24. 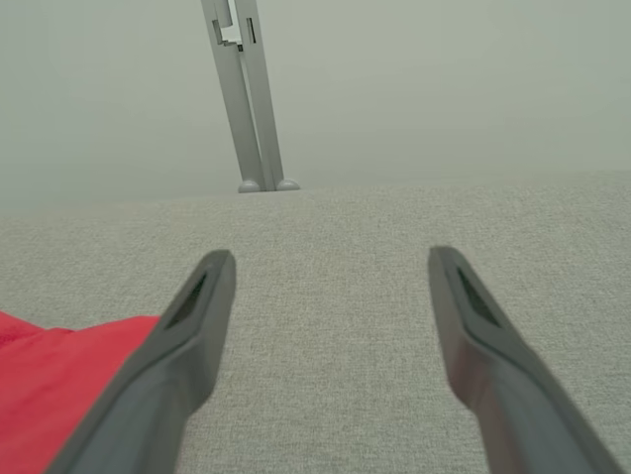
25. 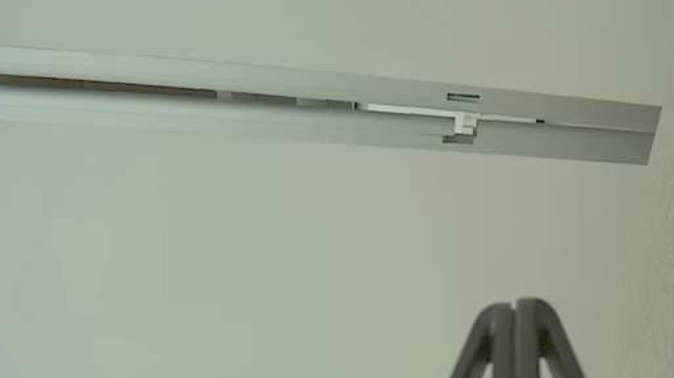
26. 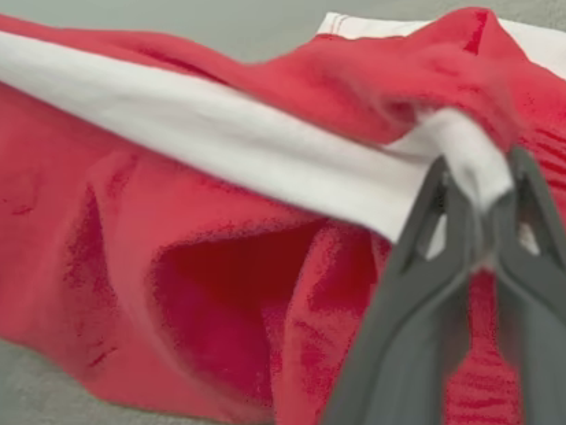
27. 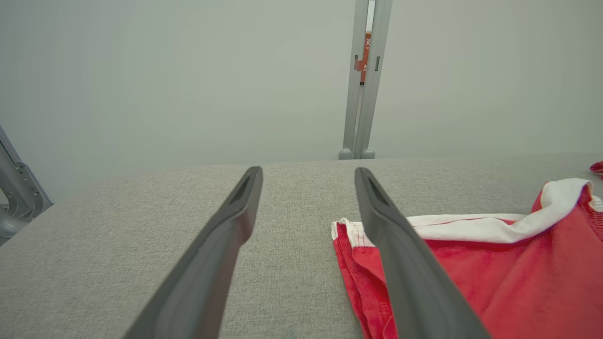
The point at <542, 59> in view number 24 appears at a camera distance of 69 cm.
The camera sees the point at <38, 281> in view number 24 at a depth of 42 cm.
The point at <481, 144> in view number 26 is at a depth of 10 cm.
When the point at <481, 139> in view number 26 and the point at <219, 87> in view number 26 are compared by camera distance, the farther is the point at <219, 87> in view number 26.
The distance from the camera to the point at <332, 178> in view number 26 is 13 cm.
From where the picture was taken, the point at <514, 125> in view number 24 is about 74 cm away.
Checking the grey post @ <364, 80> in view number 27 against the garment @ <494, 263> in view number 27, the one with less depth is the garment.
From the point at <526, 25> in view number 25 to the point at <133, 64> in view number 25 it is 42 cm.
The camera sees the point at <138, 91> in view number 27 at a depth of 58 cm.
